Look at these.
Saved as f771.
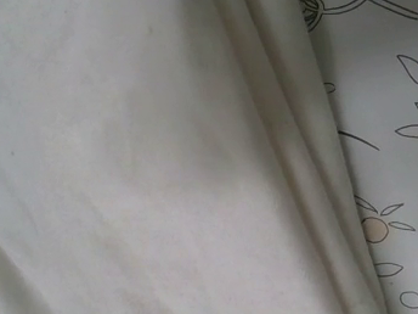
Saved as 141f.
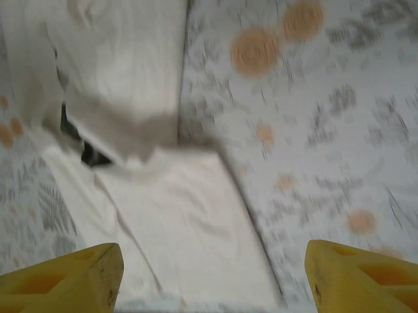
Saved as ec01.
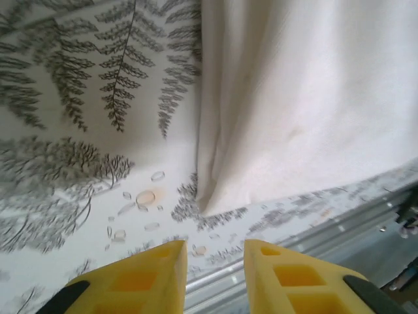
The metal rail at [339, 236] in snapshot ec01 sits 11.8in from the camera.
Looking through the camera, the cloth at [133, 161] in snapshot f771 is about 6.3in away.
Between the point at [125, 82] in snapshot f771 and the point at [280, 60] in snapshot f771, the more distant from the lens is the point at [125, 82] in snapshot f771.
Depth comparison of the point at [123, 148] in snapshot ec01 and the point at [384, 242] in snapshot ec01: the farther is the point at [384, 242] in snapshot ec01.
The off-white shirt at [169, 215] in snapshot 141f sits 11.4in from the camera.
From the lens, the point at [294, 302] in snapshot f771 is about 5.2in away.
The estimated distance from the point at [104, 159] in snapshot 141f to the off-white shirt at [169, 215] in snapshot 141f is 4.0in.
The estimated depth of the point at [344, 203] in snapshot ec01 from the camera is 9.7in.
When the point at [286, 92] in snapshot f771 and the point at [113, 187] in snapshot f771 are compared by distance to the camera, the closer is the point at [286, 92] in snapshot f771.
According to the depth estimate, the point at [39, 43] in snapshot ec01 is 2.8in from the camera.
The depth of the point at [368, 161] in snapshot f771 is 5.0in.
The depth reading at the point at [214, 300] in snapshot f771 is 6.1in.
